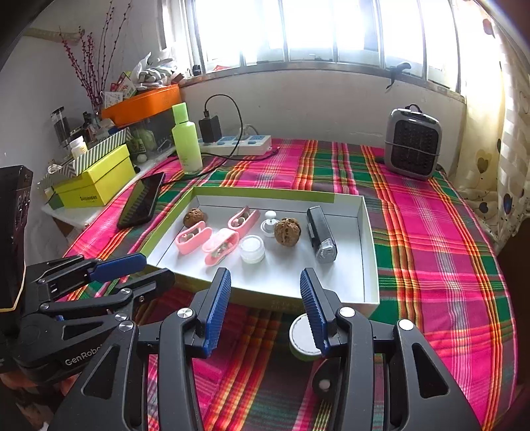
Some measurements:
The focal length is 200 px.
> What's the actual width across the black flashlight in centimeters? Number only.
2.3
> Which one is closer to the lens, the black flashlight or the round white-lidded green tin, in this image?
round white-lidded green tin
